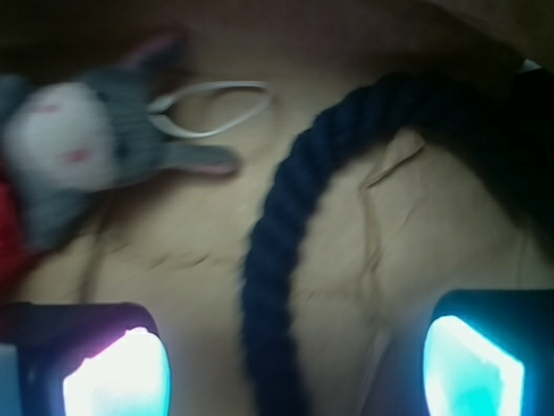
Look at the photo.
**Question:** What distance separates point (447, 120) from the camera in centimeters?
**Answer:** 11.3 cm

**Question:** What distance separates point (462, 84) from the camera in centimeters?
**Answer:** 11.1 cm

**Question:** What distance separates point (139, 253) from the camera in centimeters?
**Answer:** 12.8 cm

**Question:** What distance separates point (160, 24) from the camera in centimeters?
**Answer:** 12.3 cm

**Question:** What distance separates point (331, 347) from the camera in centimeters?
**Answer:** 11.9 cm

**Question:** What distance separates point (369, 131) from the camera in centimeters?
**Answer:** 11.8 cm

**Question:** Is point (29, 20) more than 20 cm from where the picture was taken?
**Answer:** No

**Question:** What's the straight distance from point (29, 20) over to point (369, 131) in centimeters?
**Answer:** 13.2 cm

